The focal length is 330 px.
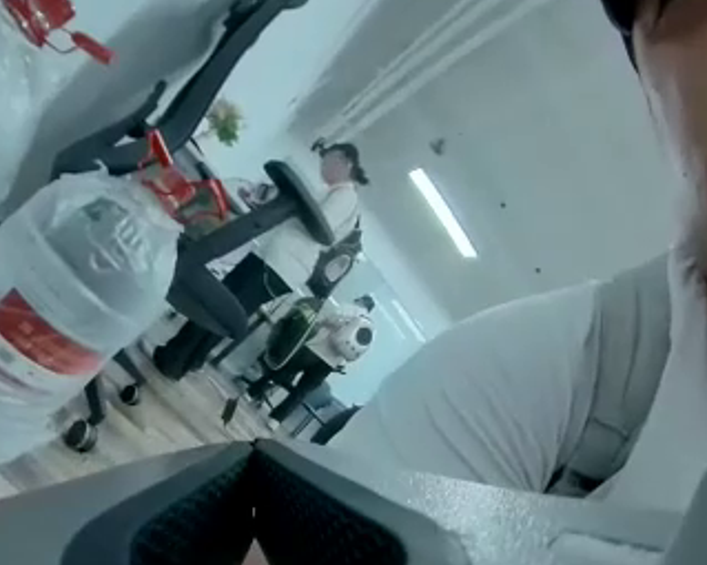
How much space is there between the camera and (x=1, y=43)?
148mm

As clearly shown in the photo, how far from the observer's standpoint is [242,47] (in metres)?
0.598

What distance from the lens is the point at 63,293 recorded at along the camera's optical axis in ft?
0.980

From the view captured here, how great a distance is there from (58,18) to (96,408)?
24.71 inches

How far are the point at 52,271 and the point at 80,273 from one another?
36 millimetres

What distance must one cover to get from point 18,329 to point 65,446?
0.338m

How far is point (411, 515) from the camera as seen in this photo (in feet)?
0.220

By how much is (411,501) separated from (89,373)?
47.5cm

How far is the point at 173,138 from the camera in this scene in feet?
1.780

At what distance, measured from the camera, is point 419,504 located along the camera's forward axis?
0.236 ft

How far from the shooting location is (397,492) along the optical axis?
0.251ft

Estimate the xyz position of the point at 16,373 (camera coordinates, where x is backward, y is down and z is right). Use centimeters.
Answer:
(-27.1, 12.4, -40.1)

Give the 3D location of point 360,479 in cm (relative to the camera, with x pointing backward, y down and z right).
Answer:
(-8.2, 5.0, 0.4)

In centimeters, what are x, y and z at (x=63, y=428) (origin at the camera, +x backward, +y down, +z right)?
(-43.5, 28.5, -50.7)

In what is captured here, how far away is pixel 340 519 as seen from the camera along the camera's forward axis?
0.226 ft

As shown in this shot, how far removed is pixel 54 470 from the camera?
14.73 inches
